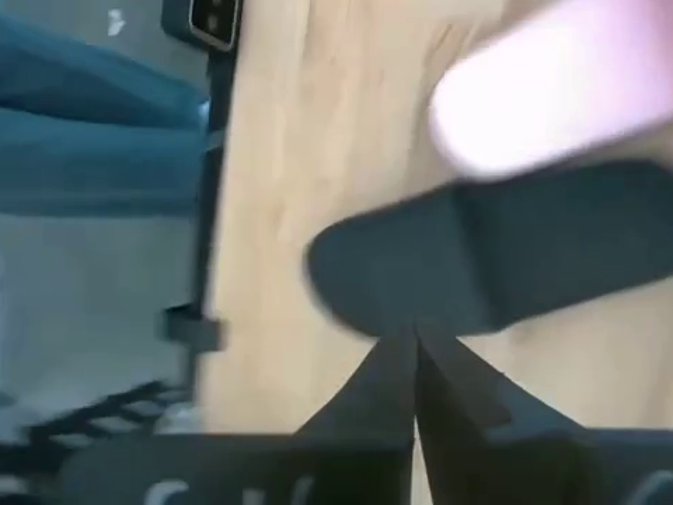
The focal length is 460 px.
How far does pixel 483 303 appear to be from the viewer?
28.7 cm

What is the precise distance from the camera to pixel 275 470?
0.035m

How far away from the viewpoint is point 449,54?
0.293 m

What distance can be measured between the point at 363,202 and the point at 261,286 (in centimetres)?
10.8

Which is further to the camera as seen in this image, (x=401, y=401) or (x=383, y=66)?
(x=383, y=66)

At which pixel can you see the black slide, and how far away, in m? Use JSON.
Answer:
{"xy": [511, 267], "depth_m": 0.279}

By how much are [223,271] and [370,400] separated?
326 millimetres

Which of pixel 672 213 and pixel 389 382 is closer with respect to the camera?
pixel 389 382

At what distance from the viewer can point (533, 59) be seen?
0.816ft

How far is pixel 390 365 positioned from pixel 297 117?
290mm

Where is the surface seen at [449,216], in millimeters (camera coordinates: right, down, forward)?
(74, -23, 292)

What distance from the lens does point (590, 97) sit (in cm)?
23.7

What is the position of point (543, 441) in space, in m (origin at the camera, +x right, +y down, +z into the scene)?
(0.020, 0.018, 0.042)

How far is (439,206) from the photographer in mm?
294

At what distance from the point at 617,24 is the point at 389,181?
0.159 m

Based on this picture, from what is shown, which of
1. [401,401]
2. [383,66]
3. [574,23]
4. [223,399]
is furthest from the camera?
[223,399]

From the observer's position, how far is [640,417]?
10.49 inches

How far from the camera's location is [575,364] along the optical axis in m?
0.279
